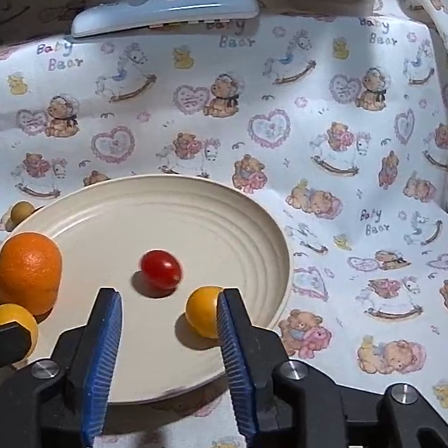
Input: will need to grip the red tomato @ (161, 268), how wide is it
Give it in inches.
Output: around 1.1 in
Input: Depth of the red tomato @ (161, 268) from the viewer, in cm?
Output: around 21.9 cm
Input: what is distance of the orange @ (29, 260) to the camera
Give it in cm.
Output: around 20.0 cm
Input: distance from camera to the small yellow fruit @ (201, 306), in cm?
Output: around 18.6 cm
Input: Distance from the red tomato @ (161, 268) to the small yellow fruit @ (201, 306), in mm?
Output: around 42 mm
